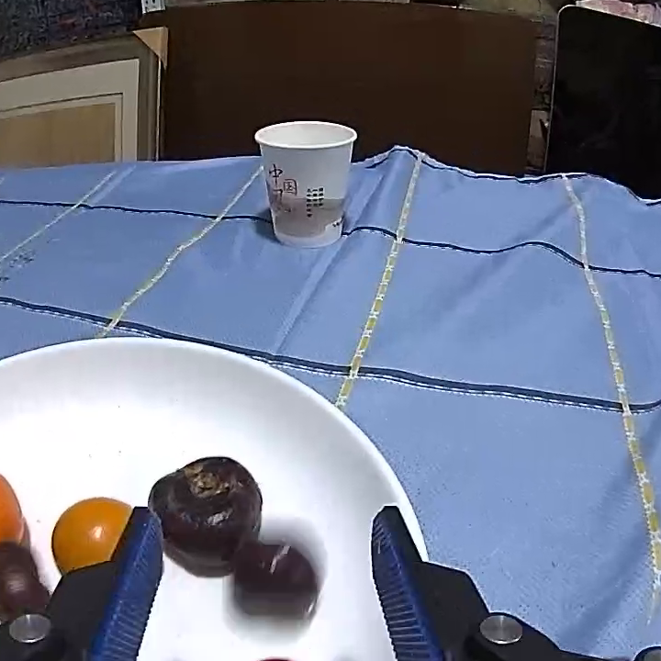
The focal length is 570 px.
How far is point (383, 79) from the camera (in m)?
1.077
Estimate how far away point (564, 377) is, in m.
0.292
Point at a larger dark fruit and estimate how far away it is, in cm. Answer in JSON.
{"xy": [207, 505], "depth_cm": 20.4}
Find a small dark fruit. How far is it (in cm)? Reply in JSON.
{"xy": [13, 584], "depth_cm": 15.9}
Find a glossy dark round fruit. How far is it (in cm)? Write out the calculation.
Pixel: (277, 584)
Endpoints: (232, 576), (319, 583)
Size in the image = sqrt((319 - 232)**2 + (583 - 576)**2) = 87 px
True size ~ 2.9 cm
Distance from the camera = focal length * true size / size in the image = 570 * 2.9 / 87 = 19.0 cm
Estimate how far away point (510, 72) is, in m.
0.986
